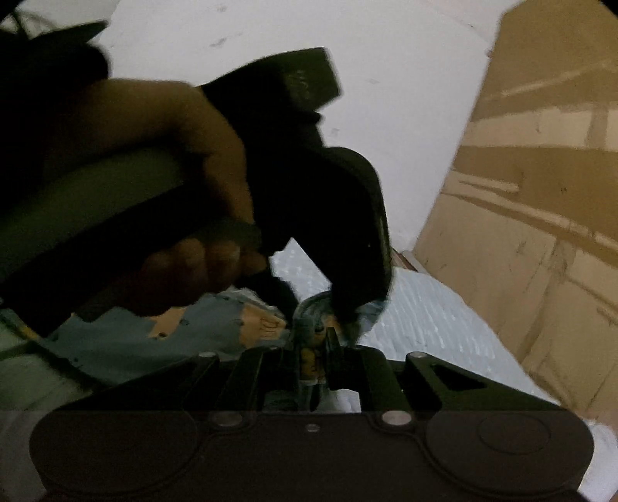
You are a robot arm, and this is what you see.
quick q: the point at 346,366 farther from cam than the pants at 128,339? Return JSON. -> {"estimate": false}
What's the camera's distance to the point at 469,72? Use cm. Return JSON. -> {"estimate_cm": 113.2}
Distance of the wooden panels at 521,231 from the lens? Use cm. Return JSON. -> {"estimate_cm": 68.5}
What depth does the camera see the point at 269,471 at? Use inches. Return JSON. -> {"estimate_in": 1.6}
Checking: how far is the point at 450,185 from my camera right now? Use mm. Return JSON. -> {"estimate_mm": 1239}
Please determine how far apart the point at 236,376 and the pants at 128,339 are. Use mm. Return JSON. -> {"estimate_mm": 161}
